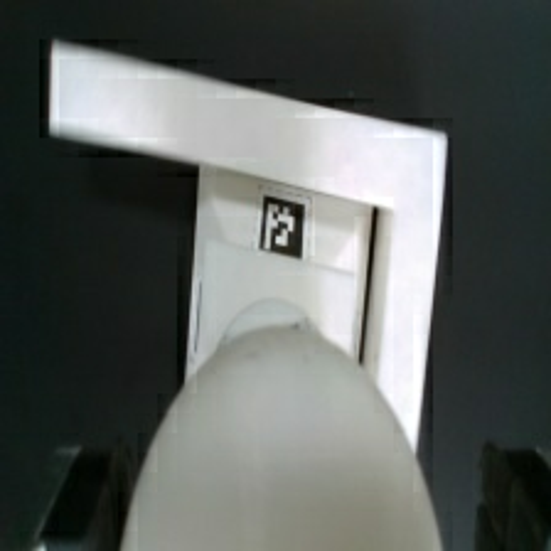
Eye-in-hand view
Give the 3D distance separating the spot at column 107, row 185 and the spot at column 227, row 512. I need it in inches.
6.5 in
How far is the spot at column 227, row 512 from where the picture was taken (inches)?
2.5 in
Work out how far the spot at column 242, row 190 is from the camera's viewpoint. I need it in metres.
0.186 m
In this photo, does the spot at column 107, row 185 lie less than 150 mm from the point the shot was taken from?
nope
